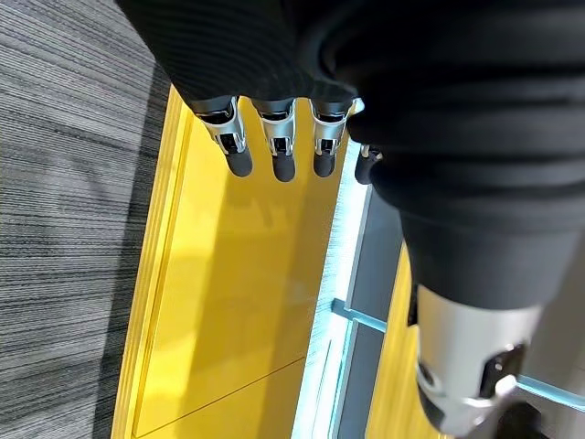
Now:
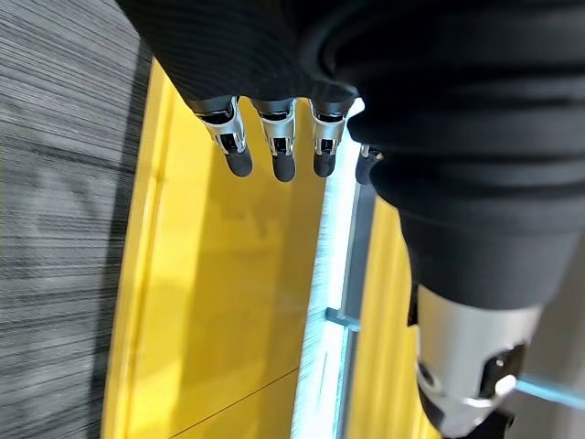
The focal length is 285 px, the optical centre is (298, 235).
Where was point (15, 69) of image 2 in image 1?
[38, 47]
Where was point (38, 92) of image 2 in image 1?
[62, 72]
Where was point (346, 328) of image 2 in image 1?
[351, 321]
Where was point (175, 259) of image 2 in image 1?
[192, 244]
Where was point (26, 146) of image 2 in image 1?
[48, 126]
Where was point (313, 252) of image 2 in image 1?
[324, 245]
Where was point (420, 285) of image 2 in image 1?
on the gripper
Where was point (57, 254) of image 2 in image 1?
[75, 234]
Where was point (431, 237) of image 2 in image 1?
on the gripper
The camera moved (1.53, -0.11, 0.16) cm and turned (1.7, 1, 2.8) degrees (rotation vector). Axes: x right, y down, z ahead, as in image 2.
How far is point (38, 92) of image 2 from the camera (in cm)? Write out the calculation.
Match in image 1: (62, 72)
Lens distortion: small
Without the rotation = (62, 72) rotated by (-1.7, -1, -2.8) degrees = (50, 92)
Shift in x = 50 - 38 = 12 px
Pixels from centre = 50 - 298 = -248 px
Depth = (focal length * move right - pixels from centre * move ahead) / shift = (285 * 1.53 - (-248) * 0.16) / 12 = (436.05 - (-39.68)) / 12 = 475.73 / 12 = 39.6 cm
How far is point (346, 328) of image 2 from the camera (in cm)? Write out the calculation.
Match in image 1: (351, 321)
Lens distortion: small
Without the rotation = (351, 321) rotated by (-1.7, -1, -2.8) degrees = (351, 327)
Shift in x = 351 - 346 = 5 px, too small to triangulate
Depth ~ 100.5 cm
